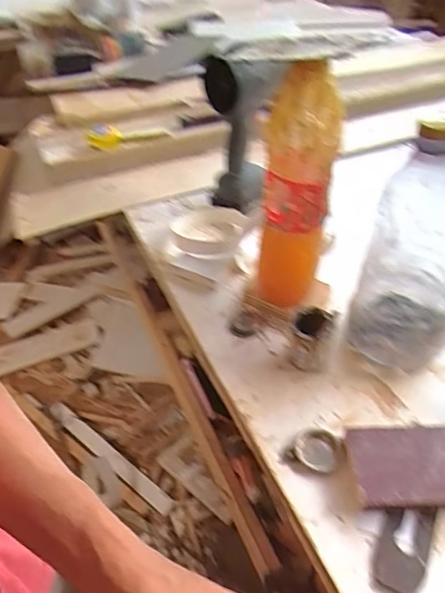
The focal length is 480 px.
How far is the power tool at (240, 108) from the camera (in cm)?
72.3
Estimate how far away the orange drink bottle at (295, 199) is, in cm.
54.4
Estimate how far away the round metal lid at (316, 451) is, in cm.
49.5
